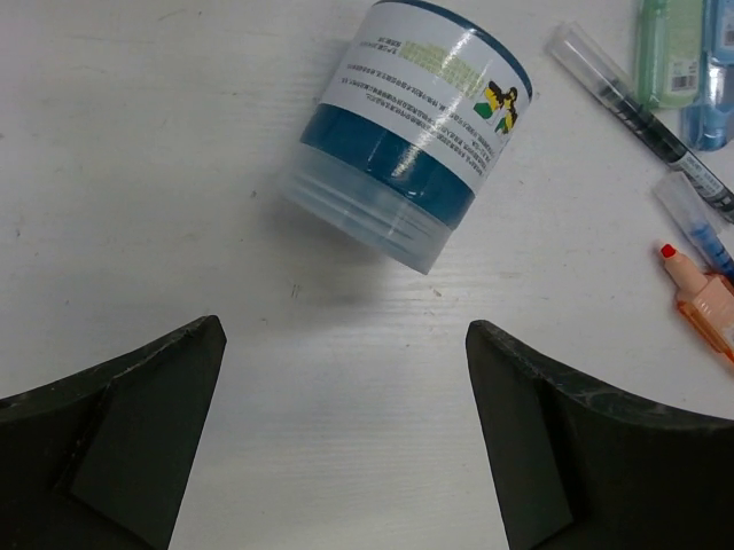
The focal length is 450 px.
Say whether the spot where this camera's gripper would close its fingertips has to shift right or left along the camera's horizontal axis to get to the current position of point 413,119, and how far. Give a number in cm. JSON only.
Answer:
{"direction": "right", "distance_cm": 2.2}

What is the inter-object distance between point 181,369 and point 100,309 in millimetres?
91

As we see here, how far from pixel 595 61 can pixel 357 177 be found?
13.7 cm

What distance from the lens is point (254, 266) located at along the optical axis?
195 mm

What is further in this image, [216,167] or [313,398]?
[313,398]

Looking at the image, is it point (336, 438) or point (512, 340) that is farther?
point (336, 438)

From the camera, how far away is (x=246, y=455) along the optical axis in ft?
0.705

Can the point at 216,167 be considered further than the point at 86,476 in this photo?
Yes

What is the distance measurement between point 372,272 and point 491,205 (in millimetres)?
63

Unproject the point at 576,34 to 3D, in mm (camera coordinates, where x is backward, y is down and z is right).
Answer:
(-193, -106, 94)

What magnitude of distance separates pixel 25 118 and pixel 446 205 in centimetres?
15.9

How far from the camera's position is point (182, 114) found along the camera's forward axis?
0.176 metres

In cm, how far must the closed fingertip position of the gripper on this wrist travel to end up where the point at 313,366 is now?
6.7

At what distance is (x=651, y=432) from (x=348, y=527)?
0.216 m

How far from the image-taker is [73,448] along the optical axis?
75 mm

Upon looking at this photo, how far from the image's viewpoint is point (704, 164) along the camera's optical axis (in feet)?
0.732

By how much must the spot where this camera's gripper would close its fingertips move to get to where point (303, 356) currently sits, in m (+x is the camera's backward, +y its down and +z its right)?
(-0.059, 0.019, -0.020)

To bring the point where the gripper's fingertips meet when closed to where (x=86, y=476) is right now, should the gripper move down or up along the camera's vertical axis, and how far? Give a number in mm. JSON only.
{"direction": "down", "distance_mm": 18}

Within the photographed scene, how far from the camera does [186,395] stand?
123 millimetres

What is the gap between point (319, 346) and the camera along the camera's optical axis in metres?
0.209

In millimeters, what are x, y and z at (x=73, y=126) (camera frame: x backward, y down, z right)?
(-170, -58, -109)

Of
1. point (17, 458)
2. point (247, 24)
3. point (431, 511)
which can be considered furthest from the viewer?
point (431, 511)

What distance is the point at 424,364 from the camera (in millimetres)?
221

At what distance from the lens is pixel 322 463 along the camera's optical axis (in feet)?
0.734

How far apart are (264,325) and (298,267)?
31mm

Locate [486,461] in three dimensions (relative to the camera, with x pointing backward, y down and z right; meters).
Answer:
(-0.242, 0.098, 0.069)

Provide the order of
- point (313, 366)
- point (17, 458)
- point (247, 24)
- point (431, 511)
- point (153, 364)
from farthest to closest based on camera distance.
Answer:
point (431, 511) > point (313, 366) > point (247, 24) > point (153, 364) > point (17, 458)
